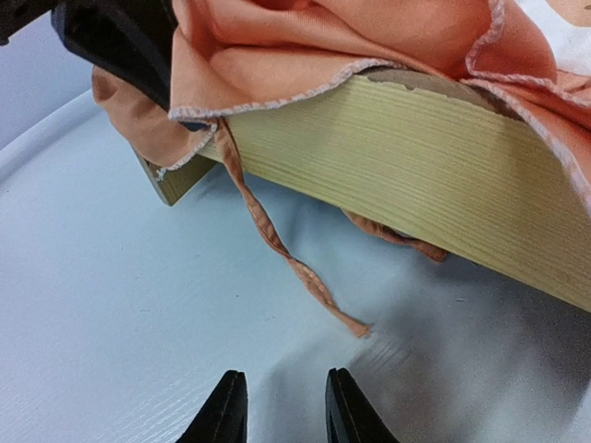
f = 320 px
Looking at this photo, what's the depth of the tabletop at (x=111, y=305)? 15.4 cm
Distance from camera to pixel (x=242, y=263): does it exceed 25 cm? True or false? false
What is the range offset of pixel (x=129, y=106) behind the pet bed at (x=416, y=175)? 4.1 cm
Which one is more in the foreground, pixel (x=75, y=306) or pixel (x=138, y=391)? pixel (x=138, y=391)
